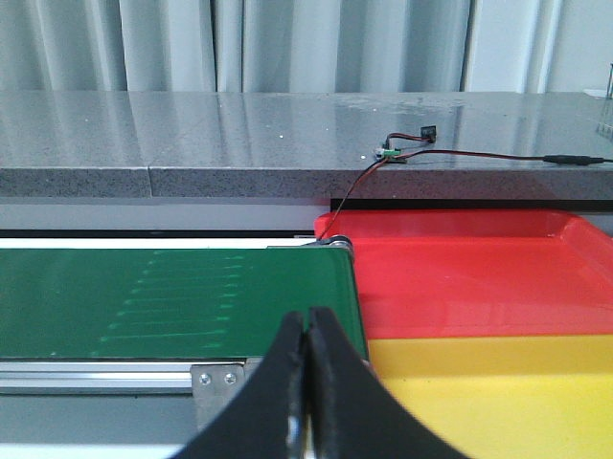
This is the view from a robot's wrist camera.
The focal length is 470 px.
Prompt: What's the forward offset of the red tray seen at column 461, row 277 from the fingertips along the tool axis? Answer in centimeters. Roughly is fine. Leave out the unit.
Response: 35

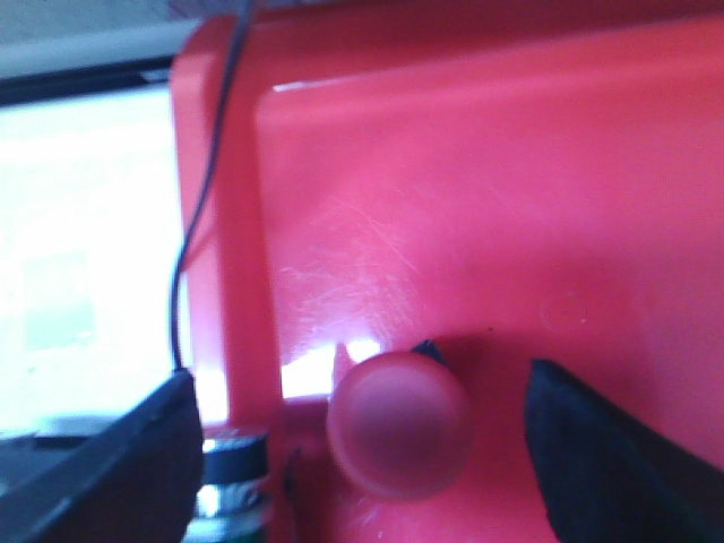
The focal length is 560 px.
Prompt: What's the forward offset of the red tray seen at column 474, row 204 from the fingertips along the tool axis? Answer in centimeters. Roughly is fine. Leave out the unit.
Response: 12

